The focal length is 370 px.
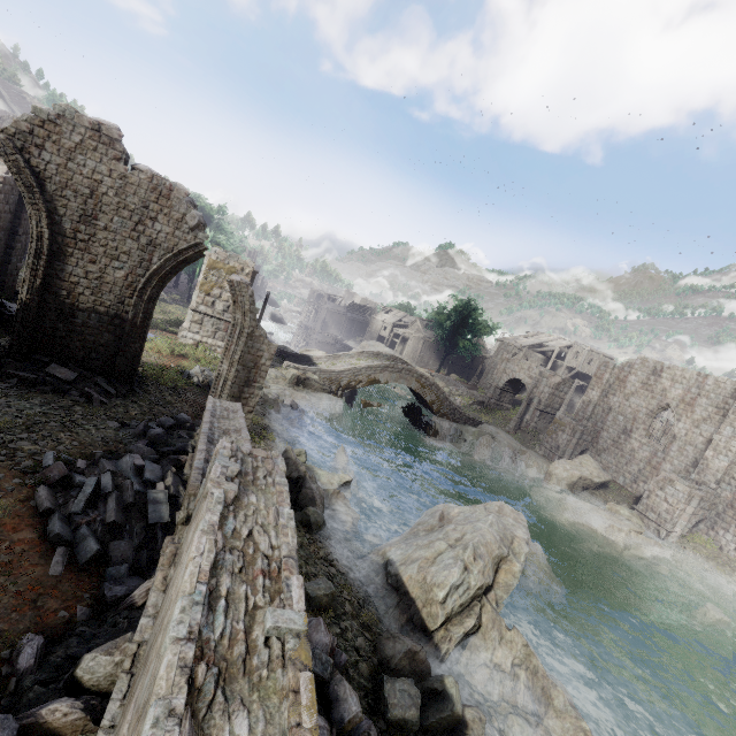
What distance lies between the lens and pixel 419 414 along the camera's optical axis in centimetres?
3516

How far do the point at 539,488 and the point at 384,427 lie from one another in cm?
1188

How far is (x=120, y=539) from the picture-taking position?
6.45 metres

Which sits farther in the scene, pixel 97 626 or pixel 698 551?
pixel 698 551

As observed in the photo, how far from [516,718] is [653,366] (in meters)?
28.8

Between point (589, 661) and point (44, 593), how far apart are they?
1544cm

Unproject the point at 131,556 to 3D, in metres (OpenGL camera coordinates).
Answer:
(-4.05, -3.22, -6.30)

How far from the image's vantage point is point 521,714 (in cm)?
800

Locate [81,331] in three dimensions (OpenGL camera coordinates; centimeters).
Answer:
(-909, 115, -1166)

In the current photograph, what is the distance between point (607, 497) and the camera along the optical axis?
85.6ft

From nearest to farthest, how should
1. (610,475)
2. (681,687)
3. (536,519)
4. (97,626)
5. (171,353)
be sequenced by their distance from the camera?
(97,626)
(681,687)
(171,353)
(536,519)
(610,475)

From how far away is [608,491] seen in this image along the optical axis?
88.1 feet

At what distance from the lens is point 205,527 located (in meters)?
3.00

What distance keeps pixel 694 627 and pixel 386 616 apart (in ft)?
53.0

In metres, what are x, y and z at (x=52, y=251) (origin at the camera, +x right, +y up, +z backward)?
(-9.25, 3.42, -10.79)

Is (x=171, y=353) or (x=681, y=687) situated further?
(x=171, y=353)

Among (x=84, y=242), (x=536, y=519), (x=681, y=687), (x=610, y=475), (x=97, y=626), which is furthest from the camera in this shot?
(x=610, y=475)

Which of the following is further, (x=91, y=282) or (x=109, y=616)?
(x=91, y=282)

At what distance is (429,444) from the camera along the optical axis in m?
29.2

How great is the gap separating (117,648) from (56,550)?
8.53 feet

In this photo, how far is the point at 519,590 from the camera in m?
14.4

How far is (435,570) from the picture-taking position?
921cm

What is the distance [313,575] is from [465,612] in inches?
153
